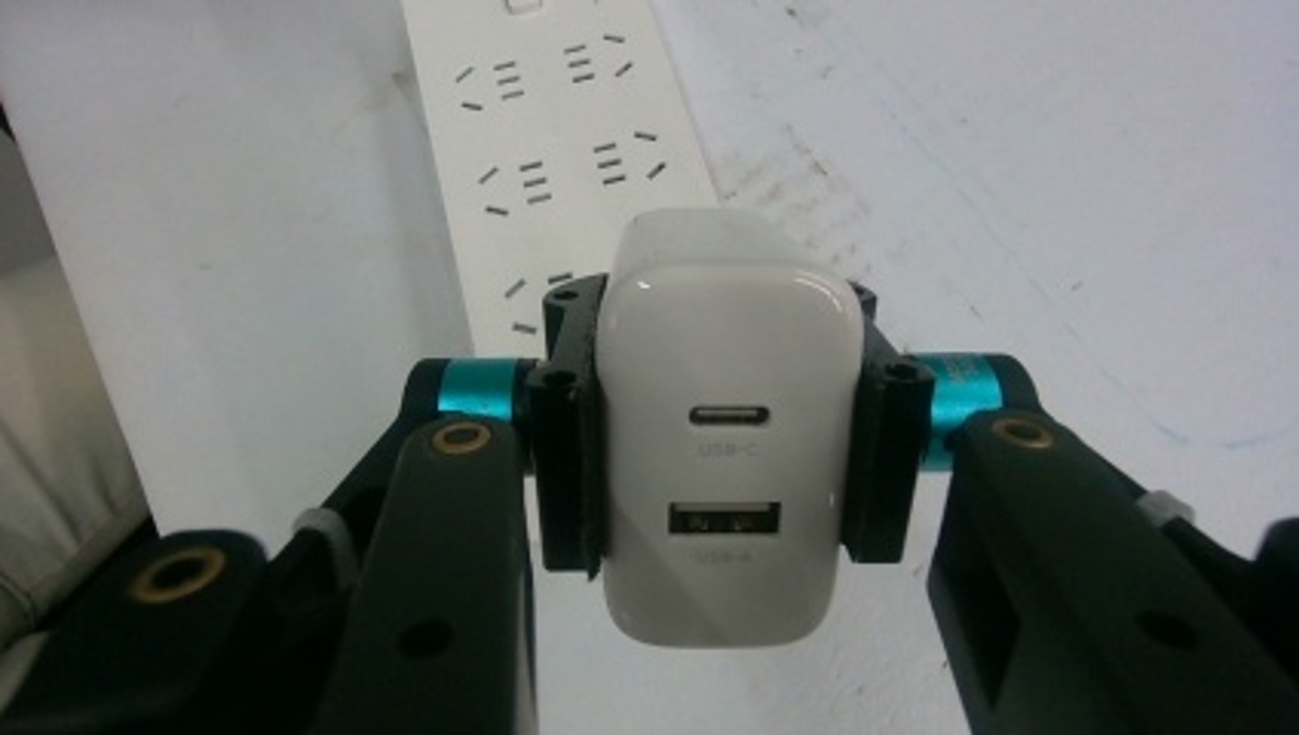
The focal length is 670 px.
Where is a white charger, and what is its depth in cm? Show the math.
Location: (727, 332)
Edge pixels: (608, 427), (850, 427)
Size in the image = 850 - 608 = 242 px
Physical size ≈ 3.2 cm
Distance from the camera = focal length × physical size / size in the image = 670 × 3.2 / 242 = 8.9 cm
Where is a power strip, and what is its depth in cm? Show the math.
Location: (565, 148)
Edge pixels: (443, 183), (692, 131)
Size in the image = √((692 - 443)² + (183 - 131)²) = 254 px
Physical size ≈ 8.4 cm
Distance from the camera = focal length × physical size / size in the image = 670 × 8.4 / 254 = 22.2 cm
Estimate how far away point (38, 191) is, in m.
0.25
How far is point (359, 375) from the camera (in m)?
0.23
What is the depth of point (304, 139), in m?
0.26
